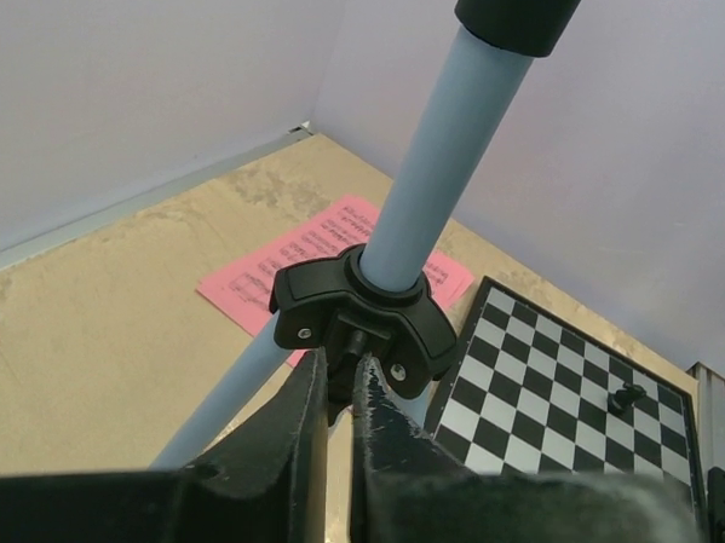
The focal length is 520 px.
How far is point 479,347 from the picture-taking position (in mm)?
602

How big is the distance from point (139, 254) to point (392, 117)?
448 mm

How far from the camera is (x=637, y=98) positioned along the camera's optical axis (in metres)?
0.65

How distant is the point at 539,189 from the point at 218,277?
1.554ft

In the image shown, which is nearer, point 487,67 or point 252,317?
point 487,67

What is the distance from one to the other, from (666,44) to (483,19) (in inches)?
25.03

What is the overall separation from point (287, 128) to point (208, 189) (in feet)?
0.76

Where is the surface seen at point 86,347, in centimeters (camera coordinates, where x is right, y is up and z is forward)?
(-24.4, -6.8, 46.4)

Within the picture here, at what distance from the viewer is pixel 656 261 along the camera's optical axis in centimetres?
72.3

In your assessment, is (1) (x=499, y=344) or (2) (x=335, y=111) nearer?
(1) (x=499, y=344)

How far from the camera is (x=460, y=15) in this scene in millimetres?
116

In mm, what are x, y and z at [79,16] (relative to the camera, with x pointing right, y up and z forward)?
(-247, 222, 457)

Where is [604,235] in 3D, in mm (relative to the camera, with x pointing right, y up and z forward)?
(351, 53, 742)

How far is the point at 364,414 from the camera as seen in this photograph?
95 millimetres

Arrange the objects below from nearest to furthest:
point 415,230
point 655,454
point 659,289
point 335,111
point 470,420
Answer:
point 415,230 < point 470,420 < point 655,454 < point 659,289 < point 335,111

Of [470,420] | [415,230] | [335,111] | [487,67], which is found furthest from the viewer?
[335,111]

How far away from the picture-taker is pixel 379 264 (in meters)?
0.16

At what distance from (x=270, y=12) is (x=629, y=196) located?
535 mm

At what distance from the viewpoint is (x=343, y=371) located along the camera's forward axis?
15.7cm

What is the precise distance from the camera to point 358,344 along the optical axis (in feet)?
0.51

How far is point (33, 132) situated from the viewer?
48.3cm

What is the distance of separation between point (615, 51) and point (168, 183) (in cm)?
58.2

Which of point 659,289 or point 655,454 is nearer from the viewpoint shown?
point 655,454
